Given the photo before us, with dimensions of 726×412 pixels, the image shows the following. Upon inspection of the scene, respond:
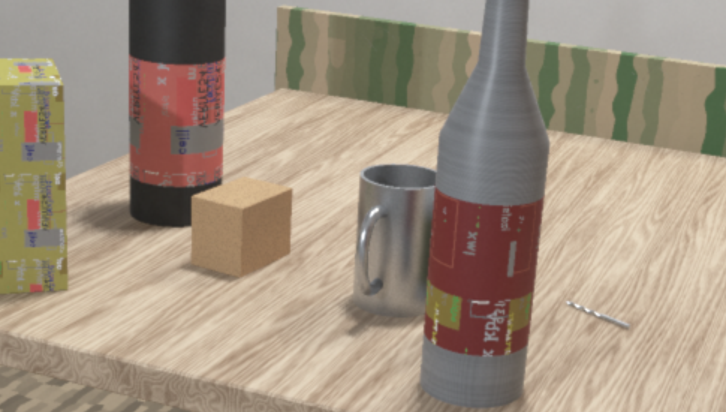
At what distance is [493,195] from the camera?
0.851 metres

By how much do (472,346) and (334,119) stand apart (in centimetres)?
80.1

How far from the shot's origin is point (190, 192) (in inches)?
47.97

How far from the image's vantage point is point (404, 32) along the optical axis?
5.599ft

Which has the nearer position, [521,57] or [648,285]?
[521,57]

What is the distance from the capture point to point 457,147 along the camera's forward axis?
33.59 inches

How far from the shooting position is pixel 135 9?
3.862ft

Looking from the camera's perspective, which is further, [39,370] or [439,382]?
[39,370]

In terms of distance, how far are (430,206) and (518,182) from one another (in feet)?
0.597

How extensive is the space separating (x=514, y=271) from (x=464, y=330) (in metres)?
0.053

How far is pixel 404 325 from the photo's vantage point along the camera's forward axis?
3.386ft

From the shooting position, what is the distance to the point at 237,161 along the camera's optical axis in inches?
56.96

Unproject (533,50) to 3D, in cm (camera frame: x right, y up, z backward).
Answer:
(21.8, 19.9, -164.6)

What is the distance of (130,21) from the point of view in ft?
3.901

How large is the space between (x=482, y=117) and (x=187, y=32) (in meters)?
0.411

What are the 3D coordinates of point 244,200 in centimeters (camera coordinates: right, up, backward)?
(-10.1, 0.5, -111.2)

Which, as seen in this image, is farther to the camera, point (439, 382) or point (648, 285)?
point (648, 285)
